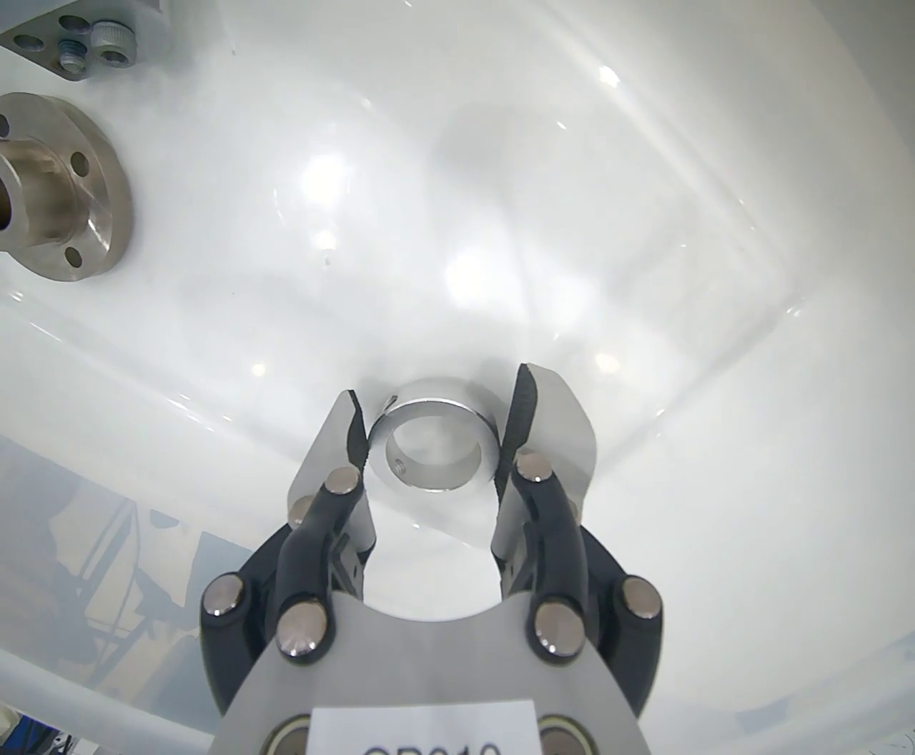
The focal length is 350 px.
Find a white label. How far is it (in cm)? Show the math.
Location: (424, 728)
Edges: (309, 727), (537, 727)
Size in pixels = 537 - 309 = 228 px
Actual size: about 3.3 cm
Depth = focal length * actual size / size in pixels = 350 * 3.3 / 228 = 5.1 cm
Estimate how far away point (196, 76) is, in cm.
8.8
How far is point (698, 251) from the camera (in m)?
0.10
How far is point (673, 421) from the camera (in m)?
0.14
